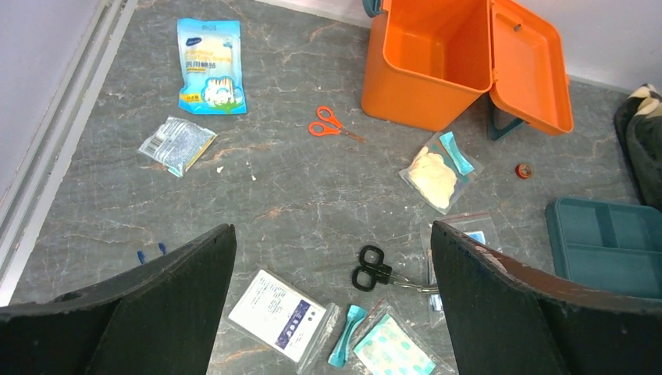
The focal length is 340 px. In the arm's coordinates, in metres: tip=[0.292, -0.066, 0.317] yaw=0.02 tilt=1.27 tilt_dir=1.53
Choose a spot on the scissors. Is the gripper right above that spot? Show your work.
Scissors: pixel (332, 129)
Going straight down, the gripper lands at: (286, 290)
Error right in the image ≈ 0.060 m
Error up in the image ≈ 0.241 m
Image right, in the arm's axes = (cos(yaw), sin(yaw)) = (cos(0.02), sin(0.02)) = (1.000, 0.020)
Image up, in the arm's axes = (-sin(yaw), cos(yaw)) = (-0.020, 1.000)
Move = error right * image right + error up * image up = 0.060 * (1.000, 0.020) + 0.241 * (-0.020, 1.000) = (0.055, 0.242) m
New position = tip + move = (0.292, -0.066) + (0.055, 0.242) = (0.347, 0.176) m
Length of the move = sqrt(0.055^2 + 0.242^2) = 0.248 m
Lined up (within 0.02 m)? 0.248 >= 0.02, so no
